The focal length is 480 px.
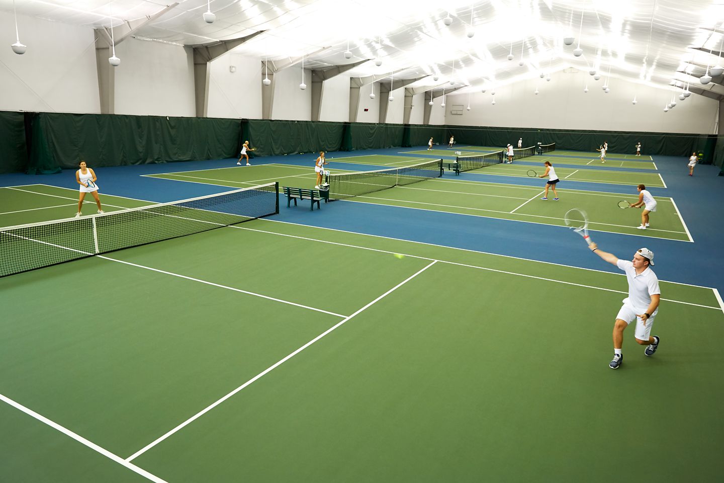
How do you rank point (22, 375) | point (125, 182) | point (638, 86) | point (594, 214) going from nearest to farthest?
point (22, 375) → point (594, 214) → point (125, 182) → point (638, 86)

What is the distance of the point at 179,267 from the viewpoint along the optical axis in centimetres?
927

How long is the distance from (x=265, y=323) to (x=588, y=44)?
34.3 meters

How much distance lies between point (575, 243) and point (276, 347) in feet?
29.3

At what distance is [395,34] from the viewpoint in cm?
2917

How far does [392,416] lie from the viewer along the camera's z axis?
4.84 metres

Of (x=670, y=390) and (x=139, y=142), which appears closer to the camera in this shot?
(x=670, y=390)

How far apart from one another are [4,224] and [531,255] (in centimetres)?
1303

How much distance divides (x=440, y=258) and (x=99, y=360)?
6.85 metres

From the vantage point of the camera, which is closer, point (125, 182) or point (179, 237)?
point (179, 237)

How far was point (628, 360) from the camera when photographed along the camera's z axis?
242 inches

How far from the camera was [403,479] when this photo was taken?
13.0 feet

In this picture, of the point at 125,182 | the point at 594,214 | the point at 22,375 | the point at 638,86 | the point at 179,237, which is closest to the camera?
the point at 22,375

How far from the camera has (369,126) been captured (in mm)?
45875

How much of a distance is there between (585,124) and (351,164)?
118 ft

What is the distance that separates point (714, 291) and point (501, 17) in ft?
78.7

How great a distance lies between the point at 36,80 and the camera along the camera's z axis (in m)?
22.4

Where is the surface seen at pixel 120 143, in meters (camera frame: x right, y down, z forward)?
(-12.77, -5.18, 25.50)

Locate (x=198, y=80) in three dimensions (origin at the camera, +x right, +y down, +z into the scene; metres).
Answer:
(-10.31, -10.15, 30.34)

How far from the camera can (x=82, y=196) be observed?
12875mm

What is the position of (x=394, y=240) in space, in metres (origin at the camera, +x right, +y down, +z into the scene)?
(0.80, -0.02, 11.93)

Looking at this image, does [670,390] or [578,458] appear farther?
[670,390]

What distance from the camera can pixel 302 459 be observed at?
163 inches
